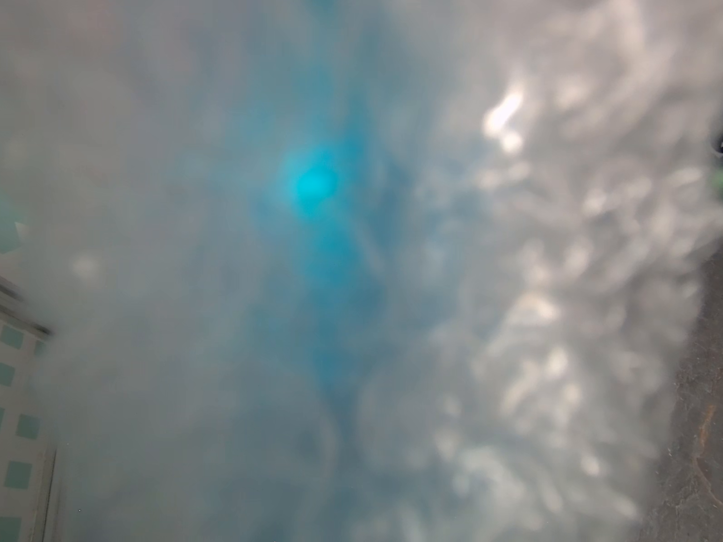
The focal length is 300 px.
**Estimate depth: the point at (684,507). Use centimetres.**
28.5

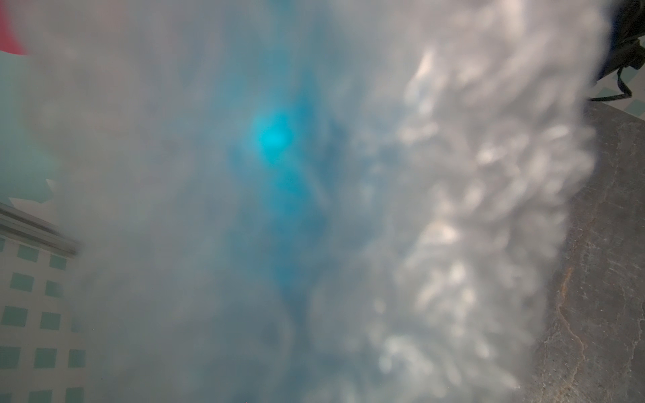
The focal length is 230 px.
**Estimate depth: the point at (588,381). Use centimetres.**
28.6

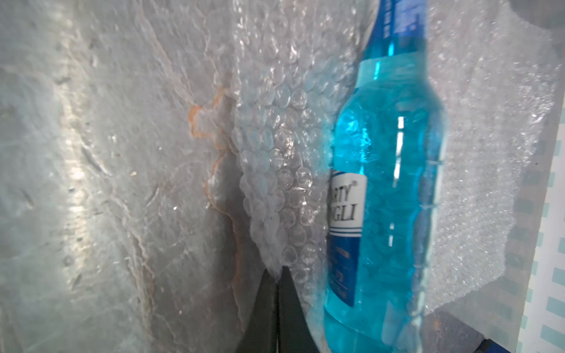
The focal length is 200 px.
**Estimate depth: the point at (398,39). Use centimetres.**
9.4

